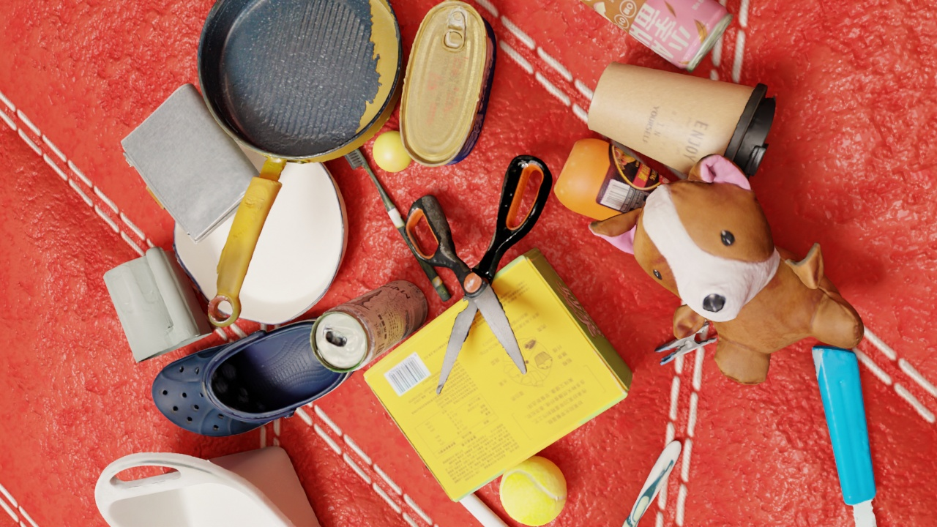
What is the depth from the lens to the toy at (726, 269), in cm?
52.7
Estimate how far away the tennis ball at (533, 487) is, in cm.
65.8
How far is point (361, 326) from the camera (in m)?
0.606
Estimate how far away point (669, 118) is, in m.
0.514
